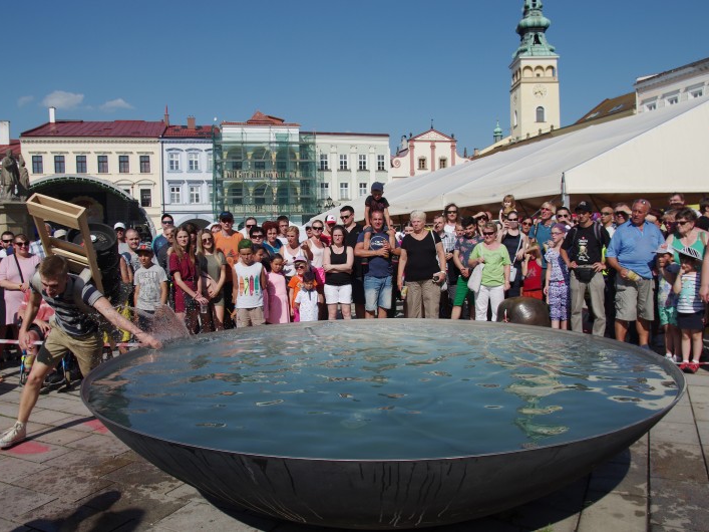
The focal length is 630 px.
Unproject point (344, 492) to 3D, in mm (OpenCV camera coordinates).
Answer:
(-43, 965, 2687)

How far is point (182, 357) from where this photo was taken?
5.41 metres

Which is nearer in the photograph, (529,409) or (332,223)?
(529,409)

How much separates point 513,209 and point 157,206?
198ft

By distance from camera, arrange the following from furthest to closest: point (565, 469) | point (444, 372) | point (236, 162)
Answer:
point (236, 162) > point (444, 372) > point (565, 469)

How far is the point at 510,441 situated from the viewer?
330cm

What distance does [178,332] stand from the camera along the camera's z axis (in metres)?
7.31

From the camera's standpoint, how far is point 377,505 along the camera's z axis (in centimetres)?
277

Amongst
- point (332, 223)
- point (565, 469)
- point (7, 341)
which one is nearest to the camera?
point (565, 469)

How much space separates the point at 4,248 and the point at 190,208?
188ft

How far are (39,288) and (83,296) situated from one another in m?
0.39

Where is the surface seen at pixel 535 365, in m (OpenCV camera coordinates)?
(1.46, 0.81, 5.15)

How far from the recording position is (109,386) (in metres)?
4.28

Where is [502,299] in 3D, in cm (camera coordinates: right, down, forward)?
(213, 48, 911)

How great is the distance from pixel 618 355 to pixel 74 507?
13.3 ft

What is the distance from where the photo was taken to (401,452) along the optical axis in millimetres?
3167

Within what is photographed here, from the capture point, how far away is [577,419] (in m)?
3.69

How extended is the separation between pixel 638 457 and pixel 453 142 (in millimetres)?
73155

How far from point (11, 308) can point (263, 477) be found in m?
7.45

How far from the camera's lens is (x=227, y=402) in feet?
13.8

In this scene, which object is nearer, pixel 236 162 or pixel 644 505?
pixel 644 505

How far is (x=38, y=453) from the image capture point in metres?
4.92

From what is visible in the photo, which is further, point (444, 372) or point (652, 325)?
point (652, 325)
